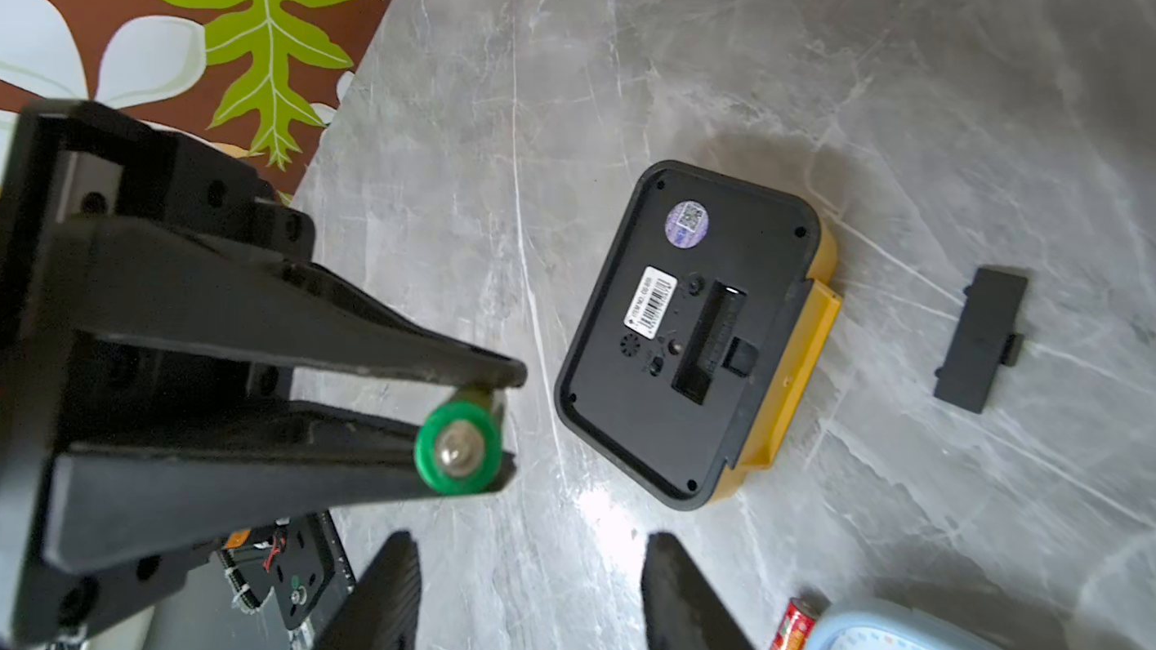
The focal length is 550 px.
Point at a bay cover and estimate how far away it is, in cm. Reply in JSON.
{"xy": [979, 340], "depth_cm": 22.8}
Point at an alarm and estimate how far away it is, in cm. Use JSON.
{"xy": [686, 328], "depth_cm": 27.5}
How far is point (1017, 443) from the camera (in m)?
0.218
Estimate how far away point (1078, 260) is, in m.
0.217
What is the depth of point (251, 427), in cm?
11.0
